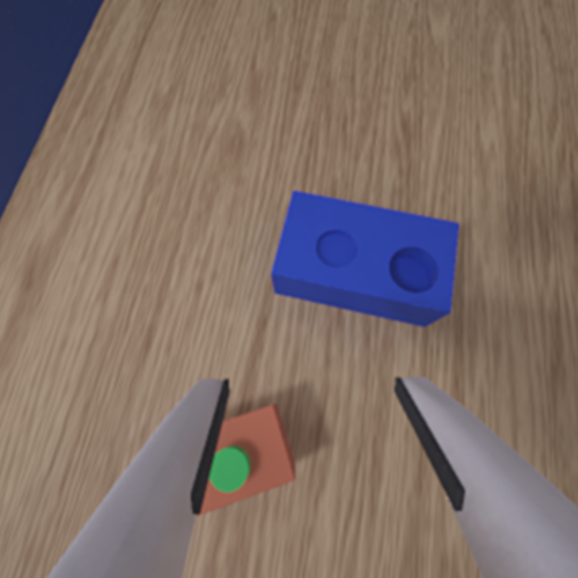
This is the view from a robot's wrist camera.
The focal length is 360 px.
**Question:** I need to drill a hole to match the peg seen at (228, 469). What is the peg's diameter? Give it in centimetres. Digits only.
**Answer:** 2

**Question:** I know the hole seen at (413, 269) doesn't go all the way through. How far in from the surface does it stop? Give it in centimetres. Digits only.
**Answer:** 2

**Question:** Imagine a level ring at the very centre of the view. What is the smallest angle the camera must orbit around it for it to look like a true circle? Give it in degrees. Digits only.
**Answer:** 17

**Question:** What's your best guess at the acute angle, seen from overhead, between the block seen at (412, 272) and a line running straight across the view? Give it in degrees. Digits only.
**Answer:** 13

